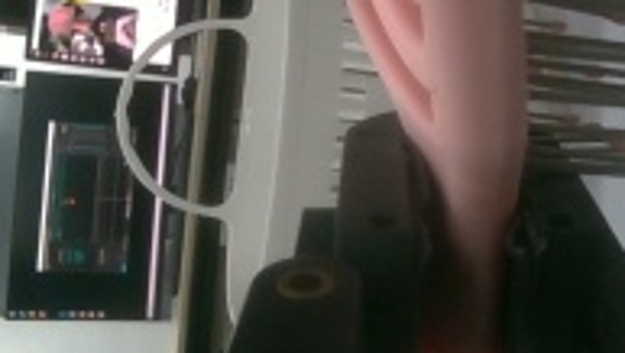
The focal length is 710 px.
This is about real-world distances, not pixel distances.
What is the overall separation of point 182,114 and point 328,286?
1783 millimetres

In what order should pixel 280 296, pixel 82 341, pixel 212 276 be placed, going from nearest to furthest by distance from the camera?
1. pixel 280 296
2. pixel 212 276
3. pixel 82 341

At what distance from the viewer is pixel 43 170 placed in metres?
1.76

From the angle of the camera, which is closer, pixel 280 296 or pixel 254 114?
pixel 280 296

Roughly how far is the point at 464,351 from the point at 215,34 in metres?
1.40

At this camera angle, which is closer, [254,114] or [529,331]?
[529,331]

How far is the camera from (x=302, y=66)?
0.727 ft

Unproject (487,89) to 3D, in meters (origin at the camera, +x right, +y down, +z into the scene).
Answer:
(0.019, -0.010, 0.075)

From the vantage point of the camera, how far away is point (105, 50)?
5.782ft

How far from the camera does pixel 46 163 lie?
1763 mm

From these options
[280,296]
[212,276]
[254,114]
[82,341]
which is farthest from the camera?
[82,341]

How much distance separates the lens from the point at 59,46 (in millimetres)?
1743

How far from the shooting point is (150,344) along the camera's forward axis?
174.85 inches

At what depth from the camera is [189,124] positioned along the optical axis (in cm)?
181.9

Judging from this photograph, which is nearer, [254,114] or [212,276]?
[254,114]

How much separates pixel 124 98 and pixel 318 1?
0.12m

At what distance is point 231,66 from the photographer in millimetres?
1430

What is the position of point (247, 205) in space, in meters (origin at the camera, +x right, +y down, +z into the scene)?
(-0.029, 0.013, 0.330)

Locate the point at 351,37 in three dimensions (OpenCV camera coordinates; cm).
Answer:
(1.3, -4.6, 22.7)

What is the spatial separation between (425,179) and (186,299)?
1.39 m

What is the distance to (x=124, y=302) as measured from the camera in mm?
1816

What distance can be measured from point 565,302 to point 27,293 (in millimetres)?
1855

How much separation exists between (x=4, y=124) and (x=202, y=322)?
3.26 metres
